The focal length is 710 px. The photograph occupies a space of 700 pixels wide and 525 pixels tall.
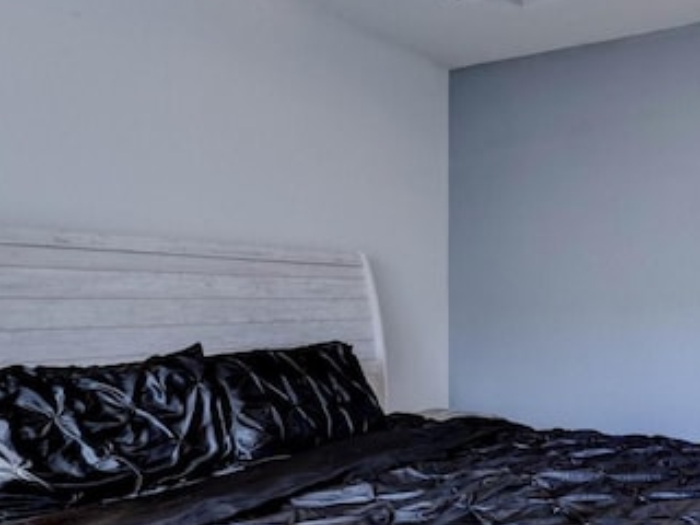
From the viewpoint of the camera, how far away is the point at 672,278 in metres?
3.52

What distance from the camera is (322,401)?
8.85ft

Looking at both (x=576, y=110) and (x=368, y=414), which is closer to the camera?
(x=368, y=414)

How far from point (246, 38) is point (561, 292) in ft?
6.86

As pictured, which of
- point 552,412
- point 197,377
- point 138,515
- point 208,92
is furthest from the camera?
point 552,412

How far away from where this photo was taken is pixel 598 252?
380 centimetres

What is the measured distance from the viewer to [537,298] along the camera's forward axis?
13.2 feet

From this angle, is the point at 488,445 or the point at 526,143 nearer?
the point at 488,445

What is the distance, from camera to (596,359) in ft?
12.4

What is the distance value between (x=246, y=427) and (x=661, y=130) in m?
2.62

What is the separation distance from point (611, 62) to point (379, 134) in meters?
1.34

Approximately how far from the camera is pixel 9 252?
2.44m

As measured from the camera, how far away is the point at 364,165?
12.7ft

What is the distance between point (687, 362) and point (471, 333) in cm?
132

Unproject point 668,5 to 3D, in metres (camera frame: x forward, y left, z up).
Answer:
(3.29, -1.53, 1.24)

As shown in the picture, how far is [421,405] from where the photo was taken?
13.7 ft

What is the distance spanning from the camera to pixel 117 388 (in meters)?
2.24

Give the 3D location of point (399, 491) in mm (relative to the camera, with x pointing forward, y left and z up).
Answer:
(2026, -145, -657)

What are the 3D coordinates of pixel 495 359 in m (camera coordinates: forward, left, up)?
(4.17, -0.88, -0.58)

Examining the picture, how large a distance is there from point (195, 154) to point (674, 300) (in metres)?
2.42

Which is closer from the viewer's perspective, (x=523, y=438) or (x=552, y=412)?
(x=523, y=438)

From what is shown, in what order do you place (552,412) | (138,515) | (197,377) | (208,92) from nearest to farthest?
(138,515) → (197,377) → (208,92) → (552,412)

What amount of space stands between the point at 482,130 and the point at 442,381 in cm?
156
